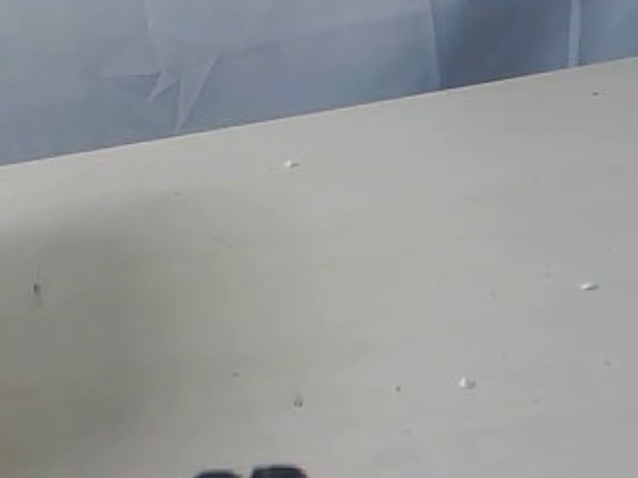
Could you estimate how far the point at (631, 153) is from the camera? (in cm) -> I'd estimate 60.3cm.
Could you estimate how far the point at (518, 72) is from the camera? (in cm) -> I'd estimate 85.2cm.
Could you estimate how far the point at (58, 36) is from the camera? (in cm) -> I'd estimate 75.5cm.
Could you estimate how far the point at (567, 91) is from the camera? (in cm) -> I'd estimate 68.8cm.
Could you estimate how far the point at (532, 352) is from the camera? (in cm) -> I'd estimate 44.6cm.
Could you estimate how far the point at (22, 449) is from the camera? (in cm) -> I'd estimate 41.5cm.
